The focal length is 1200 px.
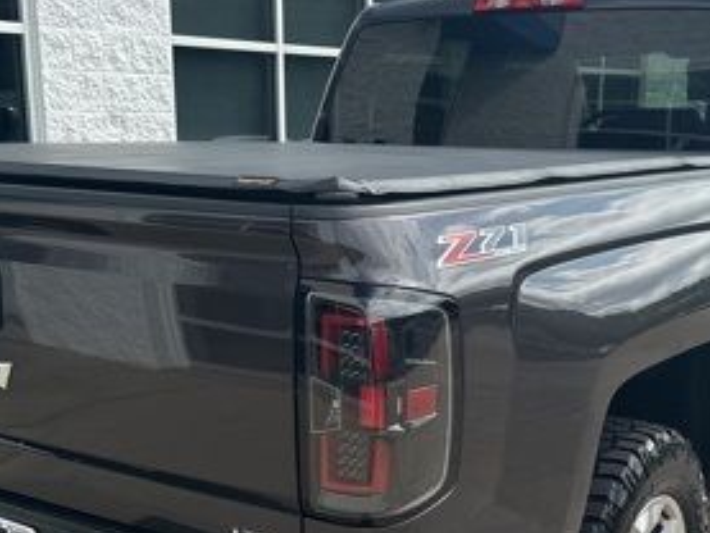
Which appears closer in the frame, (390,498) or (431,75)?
(390,498)

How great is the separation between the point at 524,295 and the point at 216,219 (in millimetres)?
622

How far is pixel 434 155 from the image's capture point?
3.39m

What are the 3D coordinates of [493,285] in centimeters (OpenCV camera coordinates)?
(26, 4, 229)

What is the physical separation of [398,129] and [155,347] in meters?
2.46

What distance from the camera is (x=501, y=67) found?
14.3 feet

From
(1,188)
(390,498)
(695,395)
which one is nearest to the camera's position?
(390,498)

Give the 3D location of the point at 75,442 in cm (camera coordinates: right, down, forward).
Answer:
(-58, 36, 247)

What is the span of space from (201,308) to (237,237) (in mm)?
158

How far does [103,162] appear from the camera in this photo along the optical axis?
2.73 metres

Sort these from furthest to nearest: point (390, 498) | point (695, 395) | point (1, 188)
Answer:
point (695, 395) > point (1, 188) > point (390, 498)

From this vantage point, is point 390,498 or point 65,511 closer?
point 390,498

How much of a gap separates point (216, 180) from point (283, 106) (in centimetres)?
657

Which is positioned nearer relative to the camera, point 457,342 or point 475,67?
point 457,342

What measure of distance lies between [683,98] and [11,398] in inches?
98.9

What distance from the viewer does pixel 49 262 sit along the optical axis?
2431 mm

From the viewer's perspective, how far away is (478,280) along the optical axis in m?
2.25

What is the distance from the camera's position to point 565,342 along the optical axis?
8.09ft

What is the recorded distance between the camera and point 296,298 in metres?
2.12

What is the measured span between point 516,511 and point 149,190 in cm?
95

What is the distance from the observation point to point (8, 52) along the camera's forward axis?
6.81m

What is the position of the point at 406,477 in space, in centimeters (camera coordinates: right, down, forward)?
(9, 38, 211)

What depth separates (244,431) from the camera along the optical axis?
2207mm
